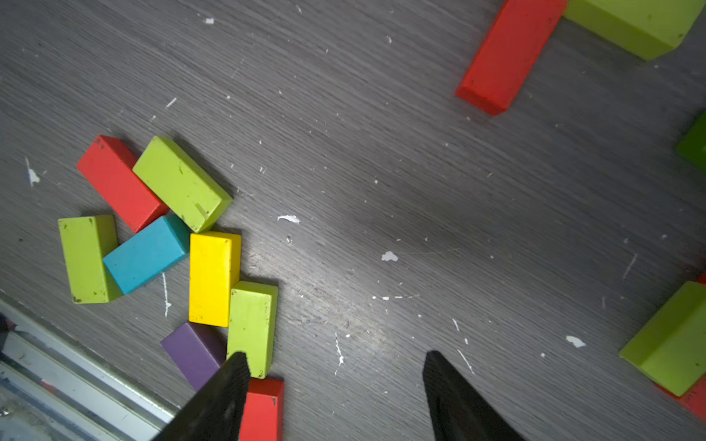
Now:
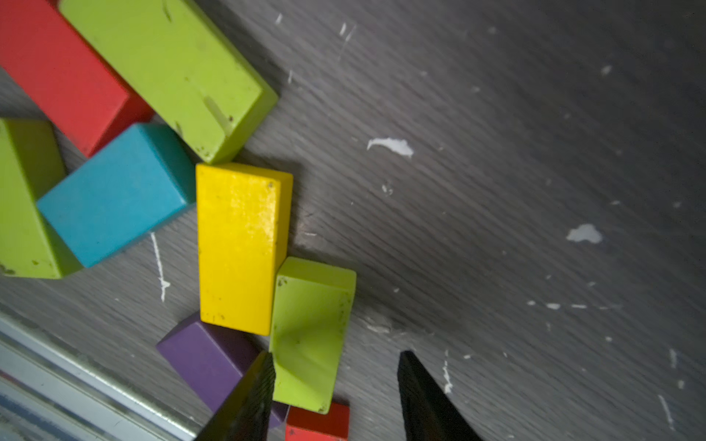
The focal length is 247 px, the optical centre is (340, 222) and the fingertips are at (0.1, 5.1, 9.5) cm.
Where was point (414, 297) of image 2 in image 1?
[312, 300]
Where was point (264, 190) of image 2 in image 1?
[223, 244]
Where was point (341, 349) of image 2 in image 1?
[272, 336]
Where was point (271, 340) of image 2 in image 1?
[229, 331]
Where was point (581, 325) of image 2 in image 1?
[403, 308]
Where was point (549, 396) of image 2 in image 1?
[400, 358]
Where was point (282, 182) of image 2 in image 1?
[233, 240]
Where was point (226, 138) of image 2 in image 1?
[205, 220]
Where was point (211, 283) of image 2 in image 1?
[195, 297]
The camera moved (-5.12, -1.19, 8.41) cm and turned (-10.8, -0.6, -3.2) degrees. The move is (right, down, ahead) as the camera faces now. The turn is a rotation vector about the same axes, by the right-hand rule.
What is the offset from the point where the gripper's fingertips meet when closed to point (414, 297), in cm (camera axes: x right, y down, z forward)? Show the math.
In image 1: (312, 300)
Lens distortion: small
With the camera's turn undone = (312, 300) rotated by (10.8, 0.6, 3.2) degrees = (313, 250)
Shift in x = 313 - 414 = -101 px
Pixels from centre = 313 - 340 = -27 px
Depth = (focal length * move right - pixels from centre * move ahead) / shift = (247 * (-5.12) - (-27) * 8.41) / (-101) = (-1264.64 - (-227.07)) / (-101) = -1037.57 / (-101) = 10.3 cm
Right of the camera ≈ 3.1 cm
Down from the camera ≈ 2.9 cm
From the fingertips = (right, down, depth) - fingertips = (3.1, 2.9, 10.3) - (0.1, 5.1, 9.5) = (3.0, -2.2, 0.8) cm
Would the fingertips close on that exact spot? no
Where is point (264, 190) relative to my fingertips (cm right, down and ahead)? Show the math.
In image 1: (223, 244)
Lens distortion: small
With the camera's turn undone = (223, 244) rotated by (10.8, 0.6, 3.2) degrees = (226, 191)
Shift in x = 226 - 264 = -38 px
Pixels from centre = 226 - 340 = -114 px
Depth = (focal length * move right - pixels from centre * move ahead) / shift = (247 * (-5.12) - (-114) * 8.41) / (-38) = (-1264.64 - (-958.74)) / (-38) = -305.9 / (-38) = 8.0 cm
Right of the camera = (x - centre x) * depth / focal length = (264 - 340) * 8.0 / 247 = -2.5 cm
Down from the camera = (y - centre y) * depth / focal length = (190 - 222) * 8.0 / 247 = -1.0 cm
From the fingertips = (right, down, depth) - fingertips = (-2.5, -1.0, 8.0) - (0.1, 5.1, 9.5) = (-2.6, -6.1, -1.5) cm
Would the fingertips close on that exact spot? no
